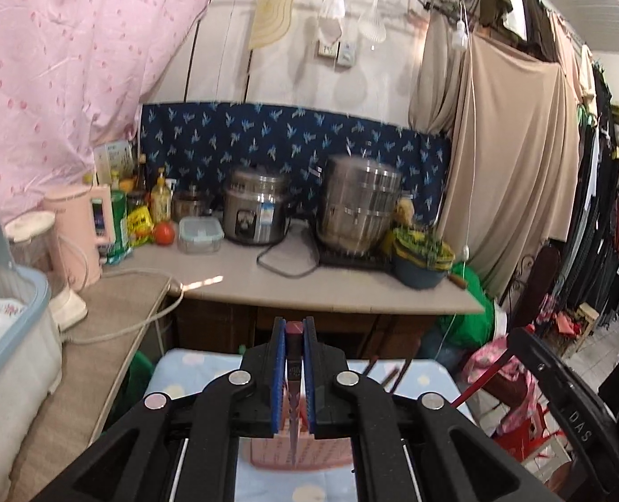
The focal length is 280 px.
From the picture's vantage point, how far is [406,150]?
116.8 centimetres

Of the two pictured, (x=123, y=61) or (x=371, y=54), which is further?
(x=371, y=54)

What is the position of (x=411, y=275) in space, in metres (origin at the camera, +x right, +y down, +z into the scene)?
(0.349, 0.082, 0.895)

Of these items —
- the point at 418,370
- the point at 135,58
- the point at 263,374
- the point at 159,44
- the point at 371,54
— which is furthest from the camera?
the point at 371,54

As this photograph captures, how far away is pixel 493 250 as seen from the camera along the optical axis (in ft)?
4.108

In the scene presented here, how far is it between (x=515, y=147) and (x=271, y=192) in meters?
1.192

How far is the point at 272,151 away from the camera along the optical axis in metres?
1.112

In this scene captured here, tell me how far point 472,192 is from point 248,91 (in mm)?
1124

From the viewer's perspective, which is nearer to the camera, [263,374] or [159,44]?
[263,374]

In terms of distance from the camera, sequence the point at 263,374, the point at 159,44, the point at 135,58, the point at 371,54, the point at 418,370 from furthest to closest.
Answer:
the point at 371,54 > the point at 159,44 > the point at 135,58 > the point at 418,370 > the point at 263,374

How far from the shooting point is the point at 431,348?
3.650 feet

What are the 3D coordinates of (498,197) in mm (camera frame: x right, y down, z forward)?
(944, -267, 1113)

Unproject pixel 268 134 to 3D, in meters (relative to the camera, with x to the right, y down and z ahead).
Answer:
(-0.166, -0.493, 1.074)

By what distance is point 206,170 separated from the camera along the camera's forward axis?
1129 millimetres

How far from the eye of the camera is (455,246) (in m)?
1.164

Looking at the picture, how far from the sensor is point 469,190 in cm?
109.8

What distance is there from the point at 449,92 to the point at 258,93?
89.4 cm

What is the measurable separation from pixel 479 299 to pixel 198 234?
1176mm

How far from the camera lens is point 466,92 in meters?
0.950

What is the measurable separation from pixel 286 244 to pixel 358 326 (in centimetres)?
40.8

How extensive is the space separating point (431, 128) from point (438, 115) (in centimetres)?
7.4

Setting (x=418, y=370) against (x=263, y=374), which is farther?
(x=418, y=370)

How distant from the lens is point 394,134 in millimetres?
1135
